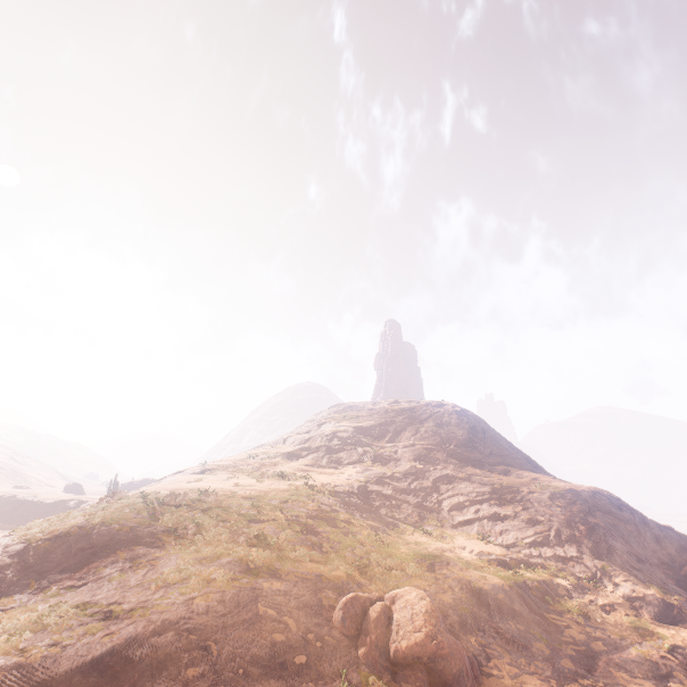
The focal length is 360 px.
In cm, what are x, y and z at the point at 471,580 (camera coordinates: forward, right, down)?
(2039, 708, 1338)

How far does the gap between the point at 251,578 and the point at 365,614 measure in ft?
17.0

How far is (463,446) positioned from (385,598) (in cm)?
3187

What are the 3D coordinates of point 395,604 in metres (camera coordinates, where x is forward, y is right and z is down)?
(15.82, 2.22, 11.46)

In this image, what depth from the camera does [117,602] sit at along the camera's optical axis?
14170 mm

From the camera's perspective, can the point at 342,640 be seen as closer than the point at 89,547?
Yes

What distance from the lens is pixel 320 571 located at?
18.0m

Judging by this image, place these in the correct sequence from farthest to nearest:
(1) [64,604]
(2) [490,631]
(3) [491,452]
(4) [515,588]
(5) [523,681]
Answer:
(3) [491,452] → (4) [515,588] → (2) [490,631] → (5) [523,681] → (1) [64,604]

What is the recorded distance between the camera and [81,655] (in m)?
12.0

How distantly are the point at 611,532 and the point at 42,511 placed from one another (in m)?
71.6

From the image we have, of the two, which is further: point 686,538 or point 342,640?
point 686,538

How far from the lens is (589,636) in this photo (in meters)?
18.7

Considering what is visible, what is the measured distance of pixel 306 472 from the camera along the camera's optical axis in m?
35.3

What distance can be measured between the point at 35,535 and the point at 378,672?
667 inches

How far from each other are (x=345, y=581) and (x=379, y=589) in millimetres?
1785

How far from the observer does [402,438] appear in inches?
1873

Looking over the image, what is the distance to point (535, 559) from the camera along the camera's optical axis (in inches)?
1027

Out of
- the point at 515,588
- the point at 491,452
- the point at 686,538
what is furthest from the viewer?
the point at 491,452

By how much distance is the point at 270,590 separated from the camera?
619 inches

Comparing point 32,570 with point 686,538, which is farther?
point 686,538

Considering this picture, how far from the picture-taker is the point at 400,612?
49.8ft

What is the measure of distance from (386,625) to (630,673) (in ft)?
39.7

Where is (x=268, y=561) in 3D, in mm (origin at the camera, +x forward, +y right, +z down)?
(17597, -3629, 10756)
